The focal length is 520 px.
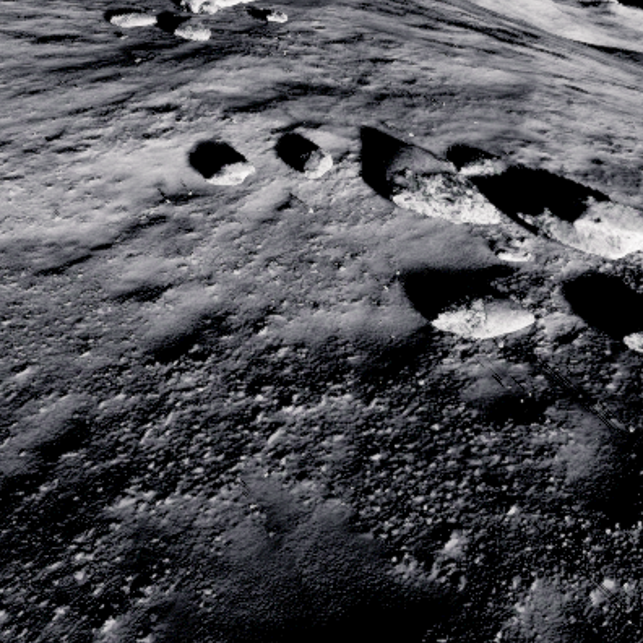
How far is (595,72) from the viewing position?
17.4 metres

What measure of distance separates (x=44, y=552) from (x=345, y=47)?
447 inches

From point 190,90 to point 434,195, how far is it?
16.8 ft

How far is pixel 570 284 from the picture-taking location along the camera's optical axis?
21.4 feet

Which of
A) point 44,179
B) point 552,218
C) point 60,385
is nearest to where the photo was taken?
point 60,385

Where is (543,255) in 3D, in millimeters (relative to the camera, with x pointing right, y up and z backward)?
(2872, 884, -6827)

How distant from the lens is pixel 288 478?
4.56 m

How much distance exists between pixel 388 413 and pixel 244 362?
154 cm

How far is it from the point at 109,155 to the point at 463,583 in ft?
24.2

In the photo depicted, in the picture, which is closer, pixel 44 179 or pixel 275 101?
pixel 44 179

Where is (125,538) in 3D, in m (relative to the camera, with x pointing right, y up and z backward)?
(-1.51, -1.64, -4.16)

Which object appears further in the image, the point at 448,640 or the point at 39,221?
the point at 39,221

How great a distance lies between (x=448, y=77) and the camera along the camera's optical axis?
1141cm

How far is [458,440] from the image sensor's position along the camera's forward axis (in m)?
4.88

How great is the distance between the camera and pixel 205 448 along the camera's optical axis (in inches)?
186

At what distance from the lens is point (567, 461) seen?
4.78 metres

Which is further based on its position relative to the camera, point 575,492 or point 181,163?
point 181,163

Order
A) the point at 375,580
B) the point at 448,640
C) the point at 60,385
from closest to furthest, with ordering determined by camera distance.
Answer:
the point at 448,640
the point at 375,580
the point at 60,385

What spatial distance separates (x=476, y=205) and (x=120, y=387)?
16.6 feet

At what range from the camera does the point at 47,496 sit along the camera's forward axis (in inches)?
172

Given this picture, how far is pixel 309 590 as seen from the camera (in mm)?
3953

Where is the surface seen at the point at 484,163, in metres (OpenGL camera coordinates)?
(2.55, 2.51, -8.03)

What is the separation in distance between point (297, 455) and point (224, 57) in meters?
8.92
